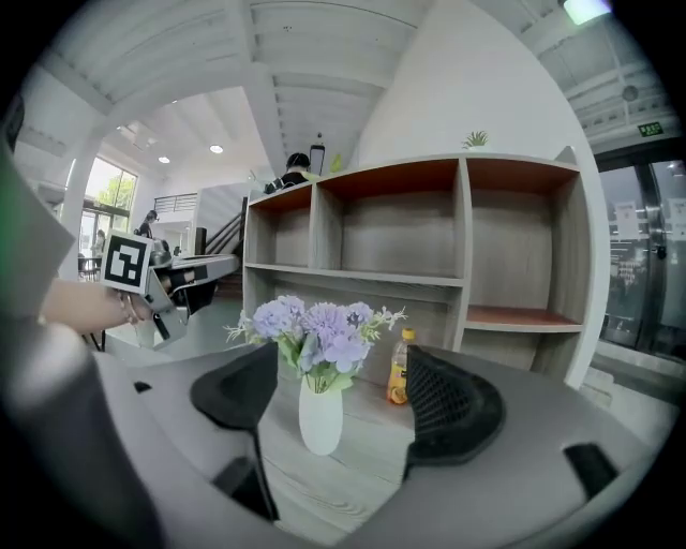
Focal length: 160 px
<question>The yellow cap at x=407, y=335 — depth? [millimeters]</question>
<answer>343mm</answer>
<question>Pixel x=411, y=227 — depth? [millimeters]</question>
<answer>377mm</answer>
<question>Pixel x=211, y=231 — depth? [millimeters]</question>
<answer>2862mm</answer>
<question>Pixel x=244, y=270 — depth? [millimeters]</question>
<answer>511mm</answer>
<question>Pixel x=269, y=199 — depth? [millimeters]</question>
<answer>458mm</answer>
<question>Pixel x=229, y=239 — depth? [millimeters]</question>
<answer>3675mm</answer>
